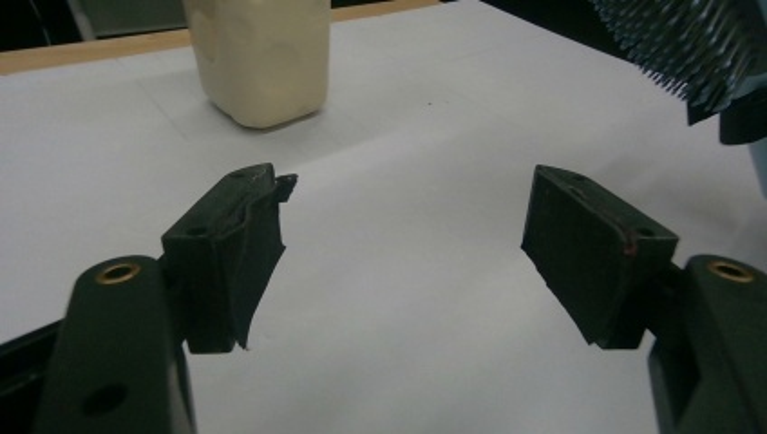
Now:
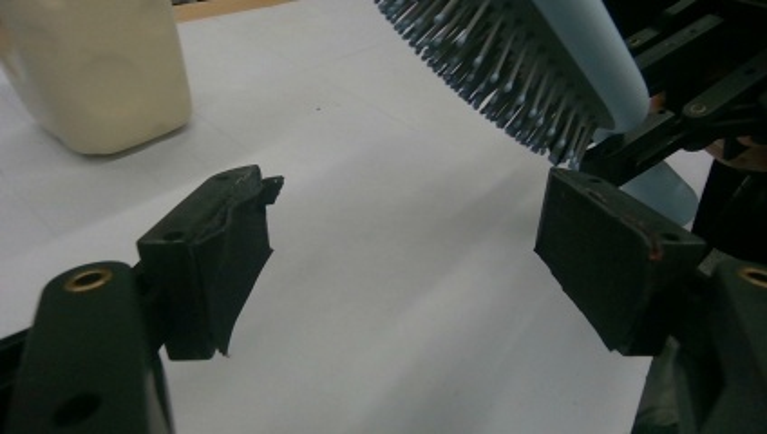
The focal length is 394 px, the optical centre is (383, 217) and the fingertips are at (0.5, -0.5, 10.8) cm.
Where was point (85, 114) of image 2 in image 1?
[256, 91]
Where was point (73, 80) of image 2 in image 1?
[255, 62]
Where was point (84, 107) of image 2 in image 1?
[257, 85]
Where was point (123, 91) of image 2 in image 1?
[286, 74]
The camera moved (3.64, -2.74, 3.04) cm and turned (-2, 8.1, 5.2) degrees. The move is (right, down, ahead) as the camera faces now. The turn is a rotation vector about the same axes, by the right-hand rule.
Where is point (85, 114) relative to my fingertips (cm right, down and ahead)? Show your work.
Same point in image 1: (256, 91)
Lens distortion: small
With the camera's turn undone = (256, 91) rotated by (2, -8.1, -5.2) degrees = (177, 83)
Parallax in x = 177 - 85 = 92 px
Pixels from centre = 177 - 383 = -206 px
Depth = (focal length · move right - pixels from centre · move ahead) / parallax = (394 · 3.64 - (-206) · 3.04) / 92 = (1434.16 - (-626.24)) / 92 = 2060.4 / 92 = 22.4 cm
Right of the camera ≈ -17.1 cm
Down from the camera ≈ -5.9 cm
Offset = (right, down, depth) - fingertips = (-17.1, -5.9, 22.4) - (0.5, -0.5, 10.8) = (-17.6, -5.4, 11.6) cm
Between the fingers? no
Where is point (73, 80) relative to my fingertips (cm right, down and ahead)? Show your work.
Same point in image 1: (255, 62)
Lens distortion: small
With the camera's turn undone = (255, 62) rotated by (2, -8.1, -5.2) degrees = (172, 52)
Parallax in x = 172 - 73 = 99 px
Pixels from centre = 172 - 383 = -211 px
Depth = (focal length · move right - pixels from centre · move ahead) / parallax = (394 · 3.64 - (-211) · 3.04) / 99 = (1434.16 - (-641.44)) / 99 = 2075.6 / 99 = 21.0 cm
Right of the camera ≈ -16.8 cm
Down from the camera ≈ -7.4 cm
Offset = (right, down, depth) - fingertips = (-16.8, -7.4, 21.0) - (0.5, -0.5, 10.8) = (-17.3, -6.9, 10.2) cm
Between the fingers? no
